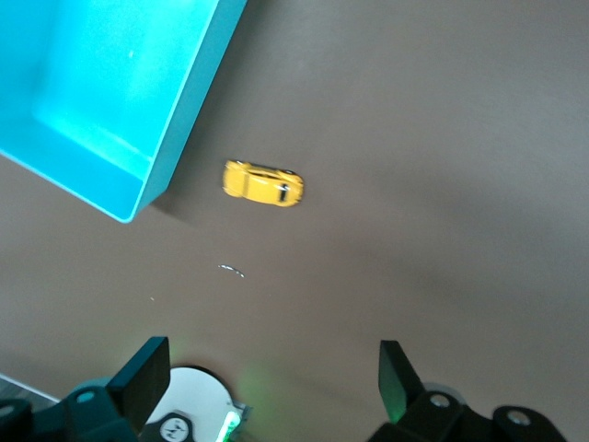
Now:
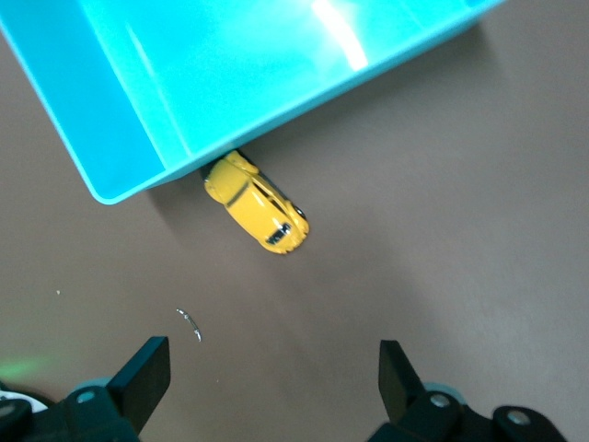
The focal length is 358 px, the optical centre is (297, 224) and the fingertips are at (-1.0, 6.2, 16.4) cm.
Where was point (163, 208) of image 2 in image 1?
[172, 212]
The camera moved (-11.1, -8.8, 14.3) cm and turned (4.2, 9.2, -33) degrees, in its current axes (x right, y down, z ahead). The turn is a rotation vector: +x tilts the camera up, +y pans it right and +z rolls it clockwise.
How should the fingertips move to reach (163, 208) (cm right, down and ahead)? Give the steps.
Same point in image 1: (172, 212)
Lens distortion: small
With the camera's turn undone = (172, 212) rotated by (-4.2, -9.2, 33) degrees = (129, 150)
Parallax in y = 150 - 208 = -58 px
Pixels from centre = 150 - 224 = -74 px
Depth = (focal length · move down - pixels from centre · move ahead) / parallax = (358 · (-8.8) - (-74) · 14.3) / (-58) = (-3150.4 - (-1058.2)) / (-58) = -2092.2 / (-58) = 36.1 cm
Right of the camera ≈ -13.6 cm
Down from the camera ≈ -1.7 cm
From the fingertips = (right, down, depth) - fingertips = (-13.6, -1.7, 36.1) - (-1.0, 6.2, 16.4) = (-12.6, -7.9, 19.7) cm
Between the fingers? no
